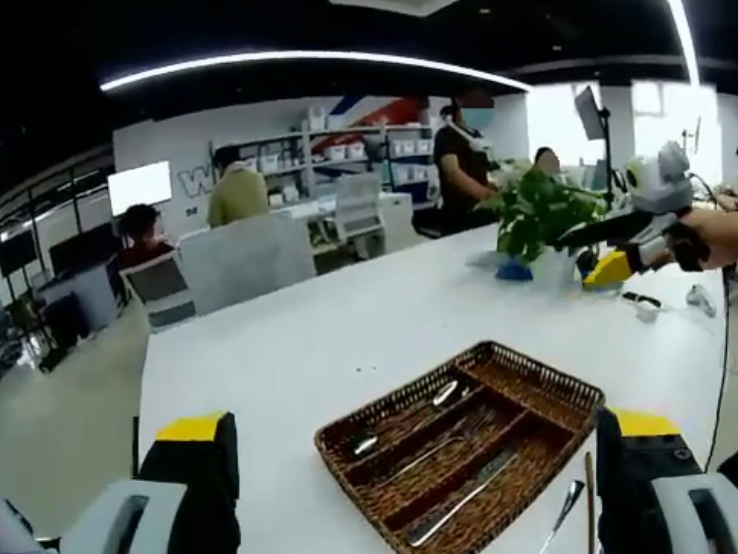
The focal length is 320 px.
Tell me the distance between the camera and the white table at (284, 347). [inches] Leave out the unit.

28.4

Distance between pixel (369, 551) and the white table at (284, 347) please
[inches] Leave out the unit.

20.4

Camera distance of the potted plant at (545, 200) in inches? Leave out the unit.

27.5

What's the distance to pixel (470, 553) from the camera position in inches? Leave out the unit.

8.8

Work out whether pixel (671, 248) or pixel (325, 209) is the more distant one.

pixel (325, 209)

If you measured straight from the dark knife at (589, 527) to the potted plant at (545, 200) with a ruler, what would you get in inches? Leave out the unit.

27.9

Depth of the dark knife at (589, 527) from the viewer in inches? Leave out the unit.

8.3

